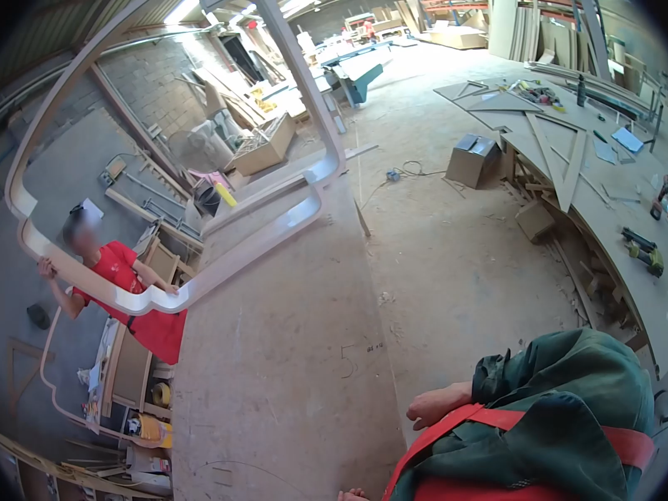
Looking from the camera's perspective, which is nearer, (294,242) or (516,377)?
(516,377)

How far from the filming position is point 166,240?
8.465ft

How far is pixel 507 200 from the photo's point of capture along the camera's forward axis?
5.852 feet

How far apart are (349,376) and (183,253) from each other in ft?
9.967

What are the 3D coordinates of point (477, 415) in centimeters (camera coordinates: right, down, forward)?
(18.5, 21.0, 24.2)

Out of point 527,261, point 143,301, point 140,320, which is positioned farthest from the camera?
point 527,261

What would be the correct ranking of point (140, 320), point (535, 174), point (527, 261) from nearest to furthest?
1. point (140, 320)
2. point (527, 261)
3. point (535, 174)

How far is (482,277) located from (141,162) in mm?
4040

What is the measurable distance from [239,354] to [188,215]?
295.4 centimetres

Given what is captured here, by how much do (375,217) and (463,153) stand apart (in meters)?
1.061

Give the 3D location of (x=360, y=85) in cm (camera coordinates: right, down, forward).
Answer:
(46.7, -292.5, 385.7)

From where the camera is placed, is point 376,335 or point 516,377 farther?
point 376,335

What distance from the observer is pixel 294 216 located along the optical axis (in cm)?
121.0

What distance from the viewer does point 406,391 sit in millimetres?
1285

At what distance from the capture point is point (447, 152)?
2369 mm

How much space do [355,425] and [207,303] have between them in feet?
3.070

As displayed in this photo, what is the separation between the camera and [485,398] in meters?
0.340

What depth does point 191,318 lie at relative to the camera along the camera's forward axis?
1.149 m

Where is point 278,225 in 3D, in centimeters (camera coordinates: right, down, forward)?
(-26.9, -12.3, 121.8)

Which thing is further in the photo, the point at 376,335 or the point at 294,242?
the point at 294,242

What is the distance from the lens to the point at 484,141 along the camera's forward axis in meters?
2.069

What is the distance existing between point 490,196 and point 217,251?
213.0 centimetres

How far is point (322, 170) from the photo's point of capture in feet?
3.589
